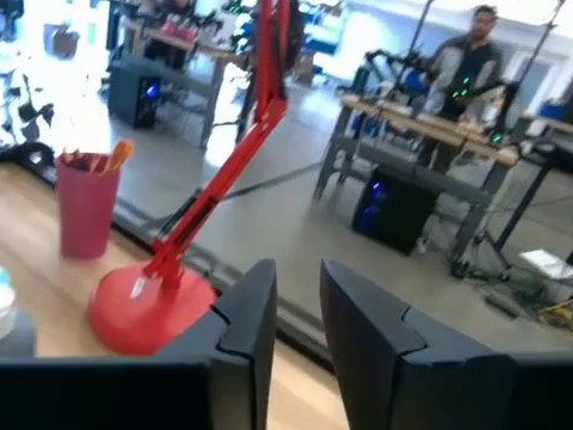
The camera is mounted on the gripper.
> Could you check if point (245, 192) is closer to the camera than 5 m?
Yes.
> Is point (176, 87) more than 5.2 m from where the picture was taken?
No.
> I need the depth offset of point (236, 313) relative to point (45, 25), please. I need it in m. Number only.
-4.27
